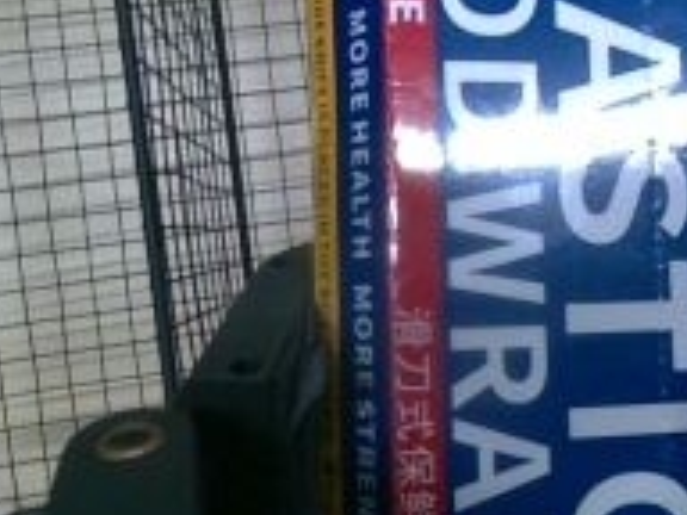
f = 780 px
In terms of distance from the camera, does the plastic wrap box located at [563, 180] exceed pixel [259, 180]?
No

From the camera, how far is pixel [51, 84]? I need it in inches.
Somewhere near 13.7 in.

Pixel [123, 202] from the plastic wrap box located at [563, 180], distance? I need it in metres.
The distance is about 0.294 m.

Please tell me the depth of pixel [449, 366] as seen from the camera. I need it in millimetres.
The depth is 79 mm.

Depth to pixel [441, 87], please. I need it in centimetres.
The camera is 8.1 cm from pixel [441, 87].

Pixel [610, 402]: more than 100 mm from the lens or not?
No

